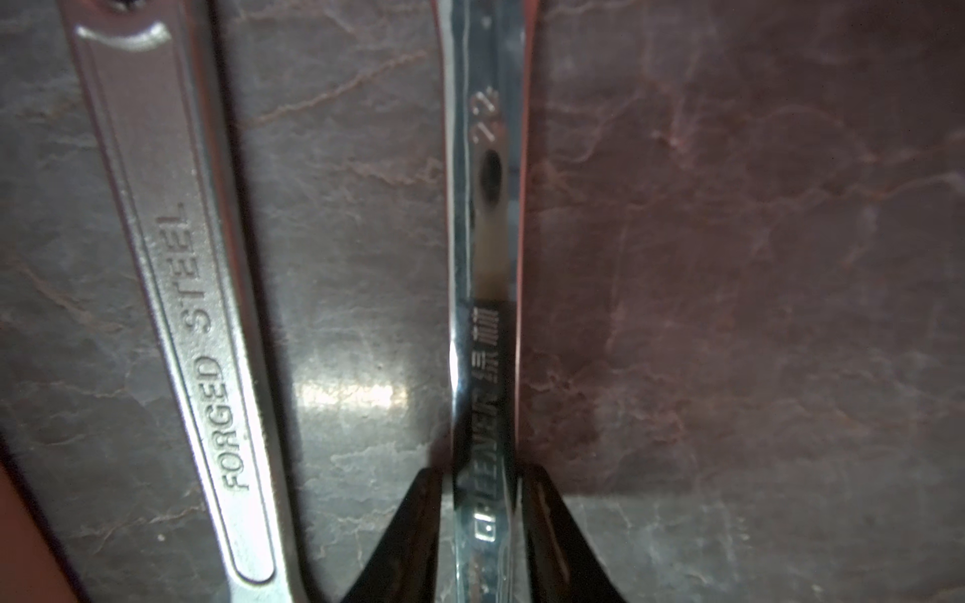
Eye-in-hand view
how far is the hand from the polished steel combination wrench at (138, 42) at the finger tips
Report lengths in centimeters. about 12.2 centimeters
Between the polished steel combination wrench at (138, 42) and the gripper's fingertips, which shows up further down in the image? the gripper's fingertips
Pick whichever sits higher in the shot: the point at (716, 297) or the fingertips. the point at (716, 297)
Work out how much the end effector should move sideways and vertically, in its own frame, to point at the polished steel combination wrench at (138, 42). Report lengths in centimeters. left by 6.8 centimeters, up by 10.0 centimeters
